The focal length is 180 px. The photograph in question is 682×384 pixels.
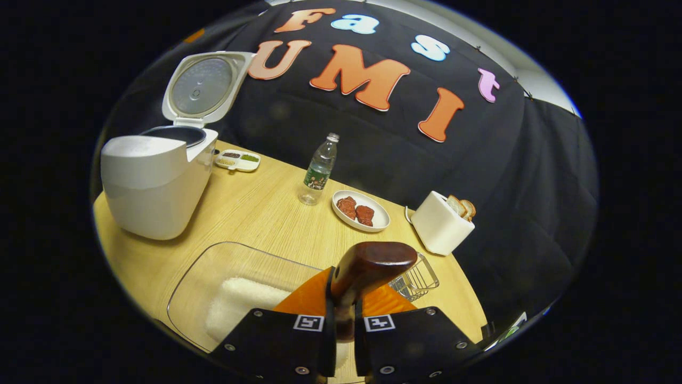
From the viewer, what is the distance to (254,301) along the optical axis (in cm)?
17.3

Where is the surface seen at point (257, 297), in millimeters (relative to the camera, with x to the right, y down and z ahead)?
(-121, 167, 181)

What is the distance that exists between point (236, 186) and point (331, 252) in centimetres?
34.4

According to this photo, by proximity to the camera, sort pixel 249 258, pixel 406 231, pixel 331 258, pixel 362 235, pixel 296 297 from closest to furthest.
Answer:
pixel 296 297
pixel 249 258
pixel 331 258
pixel 362 235
pixel 406 231

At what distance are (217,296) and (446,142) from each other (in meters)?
0.955

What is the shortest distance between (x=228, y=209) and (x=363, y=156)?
1.922 feet

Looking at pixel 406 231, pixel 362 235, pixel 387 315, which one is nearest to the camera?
pixel 387 315

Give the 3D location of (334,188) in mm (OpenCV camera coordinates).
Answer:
(-28, -30, 665)

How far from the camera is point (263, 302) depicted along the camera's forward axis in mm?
178

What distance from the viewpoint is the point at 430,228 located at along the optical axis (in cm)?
50.8

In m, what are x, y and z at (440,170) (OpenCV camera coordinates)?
(0.491, -0.137, 0.742)

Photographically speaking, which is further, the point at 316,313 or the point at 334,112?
the point at 334,112

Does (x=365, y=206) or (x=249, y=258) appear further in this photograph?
(x=365, y=206)

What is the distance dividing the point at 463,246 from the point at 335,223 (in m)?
0.863

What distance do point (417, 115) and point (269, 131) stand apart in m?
0.679

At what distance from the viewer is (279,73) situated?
54.8cm

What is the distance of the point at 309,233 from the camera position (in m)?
0.390

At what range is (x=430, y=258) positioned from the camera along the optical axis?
1.504ft

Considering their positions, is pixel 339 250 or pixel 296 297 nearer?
pixel 296 297

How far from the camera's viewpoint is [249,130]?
2.337ft

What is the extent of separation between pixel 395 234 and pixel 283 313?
503mm

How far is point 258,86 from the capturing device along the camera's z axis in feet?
1.915

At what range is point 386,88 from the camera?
565mm
